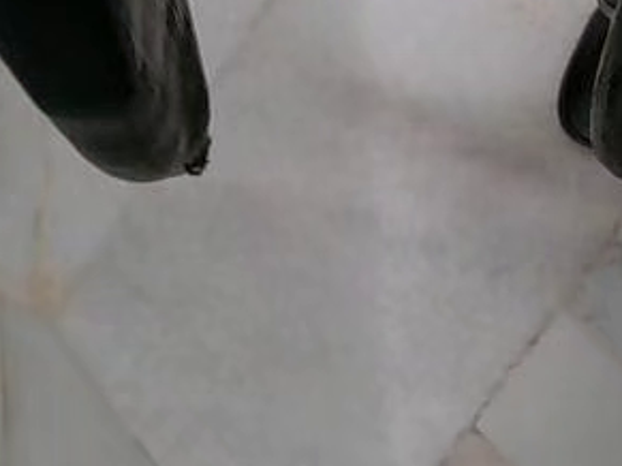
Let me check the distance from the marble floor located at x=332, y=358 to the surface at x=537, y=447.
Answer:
0.162 m.
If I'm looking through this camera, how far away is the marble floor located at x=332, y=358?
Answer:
0.632 m.
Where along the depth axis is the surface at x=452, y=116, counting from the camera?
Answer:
0.615 m.
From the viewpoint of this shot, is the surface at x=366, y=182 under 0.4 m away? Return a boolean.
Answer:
False
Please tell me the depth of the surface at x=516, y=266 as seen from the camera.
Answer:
0.602 m.
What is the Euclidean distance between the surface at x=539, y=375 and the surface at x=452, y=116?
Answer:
0.197 m.
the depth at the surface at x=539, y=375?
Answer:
0.594 m.
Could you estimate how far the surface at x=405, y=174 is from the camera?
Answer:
0.622 m.
